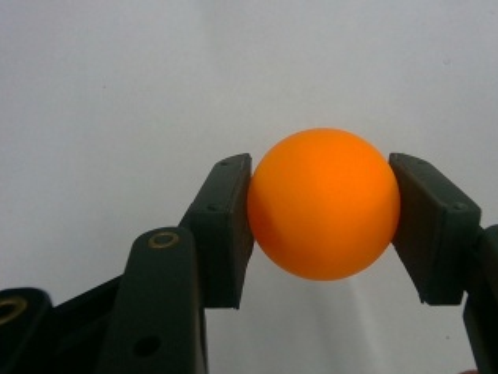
Q1. How far from the camera would you say the smooth orange ball is (cm)? Tell me briefly.
A1. 9 cm.

Q2. How wide does the hand have to open to take the smooth orange ball (cm)? Tell me briefly.
A2. The smooth orange ball: about 4 cm.

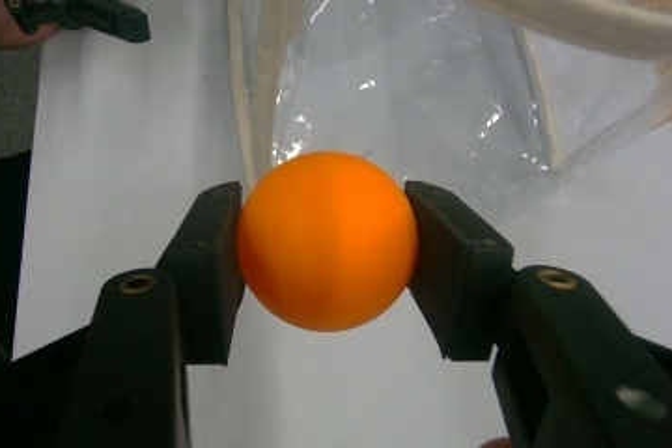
Q3. How far from the camera would you say the smooth orange ball is (cm)? Tell me briefly.
A3. 9 cm.

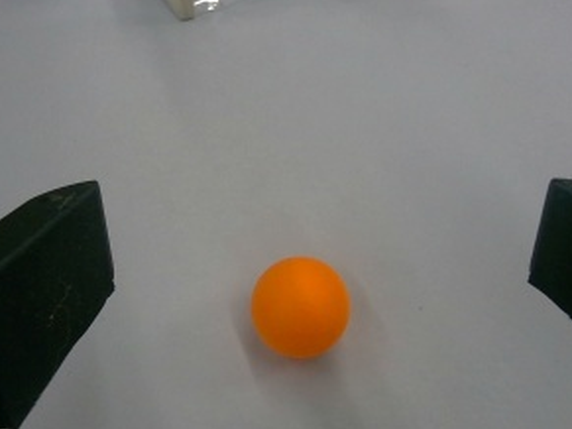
Q4. How far from the camera would you say the smooth orange ball is (cm)? Tell me briefly.
A4. 16 cm.

